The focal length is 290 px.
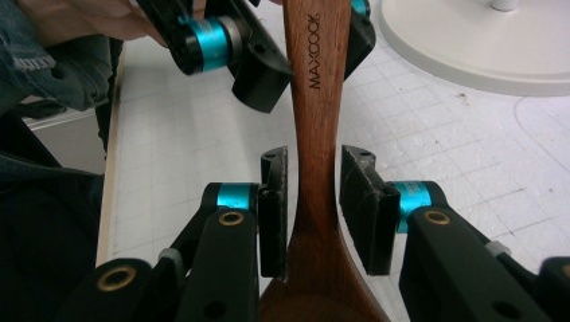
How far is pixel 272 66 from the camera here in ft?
0.382

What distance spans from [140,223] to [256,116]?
4.31 inches

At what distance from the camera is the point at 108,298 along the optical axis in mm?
48

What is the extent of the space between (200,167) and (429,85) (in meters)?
0.183

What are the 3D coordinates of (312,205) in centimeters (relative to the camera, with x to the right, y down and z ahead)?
(0.8, 1.3, 8.7)

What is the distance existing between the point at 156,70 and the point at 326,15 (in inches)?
9.28

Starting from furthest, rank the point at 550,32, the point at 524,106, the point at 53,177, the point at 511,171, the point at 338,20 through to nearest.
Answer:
the point at 53,177 > the point at 550,32 > the point at 524,106 > the point at 511,171 > the point at 338,20

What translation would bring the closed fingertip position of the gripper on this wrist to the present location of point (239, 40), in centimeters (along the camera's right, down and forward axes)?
(-2.8, -5.9, 1.5)

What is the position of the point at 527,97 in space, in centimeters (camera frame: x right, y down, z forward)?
(17.4, -4.6, 20.8)

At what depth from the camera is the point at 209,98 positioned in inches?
9.60

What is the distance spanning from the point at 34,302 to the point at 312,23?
0.232 m

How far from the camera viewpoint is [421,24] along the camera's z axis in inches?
10.05

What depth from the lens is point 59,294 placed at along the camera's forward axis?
0.191 m

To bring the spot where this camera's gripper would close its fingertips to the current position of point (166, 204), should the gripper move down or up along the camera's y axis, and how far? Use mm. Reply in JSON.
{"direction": "down", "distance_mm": 22}

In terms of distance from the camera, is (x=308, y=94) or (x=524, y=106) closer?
(x=308, y=94)

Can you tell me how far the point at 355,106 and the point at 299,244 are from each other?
6.24 inches

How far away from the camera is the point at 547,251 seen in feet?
0.481

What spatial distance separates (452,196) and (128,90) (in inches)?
10.64

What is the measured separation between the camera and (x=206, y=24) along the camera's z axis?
4.87 inches

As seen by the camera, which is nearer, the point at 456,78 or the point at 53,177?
the point at 456,78

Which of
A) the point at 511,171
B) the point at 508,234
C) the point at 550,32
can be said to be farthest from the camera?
the point at 550,32

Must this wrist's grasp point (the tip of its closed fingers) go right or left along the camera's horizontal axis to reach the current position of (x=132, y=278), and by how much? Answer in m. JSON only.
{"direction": "left", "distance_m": 0.036}

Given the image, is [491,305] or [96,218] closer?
[491,305]

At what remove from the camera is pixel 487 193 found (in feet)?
0.551

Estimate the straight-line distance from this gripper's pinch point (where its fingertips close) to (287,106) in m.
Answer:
0.125

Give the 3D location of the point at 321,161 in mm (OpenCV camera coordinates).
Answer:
(11, 0, 89)

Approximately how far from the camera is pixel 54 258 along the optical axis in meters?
0.210
